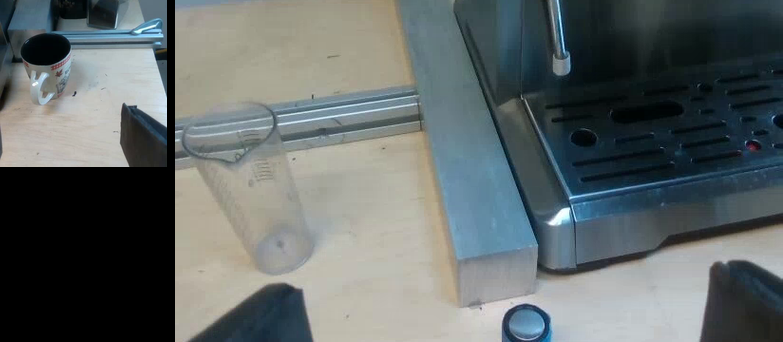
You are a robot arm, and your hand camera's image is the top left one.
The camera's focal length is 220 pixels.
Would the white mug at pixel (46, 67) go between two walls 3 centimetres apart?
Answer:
nope
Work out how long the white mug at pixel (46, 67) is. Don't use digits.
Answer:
twelve centimetres
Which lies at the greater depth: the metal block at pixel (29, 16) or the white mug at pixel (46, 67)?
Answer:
the metal block
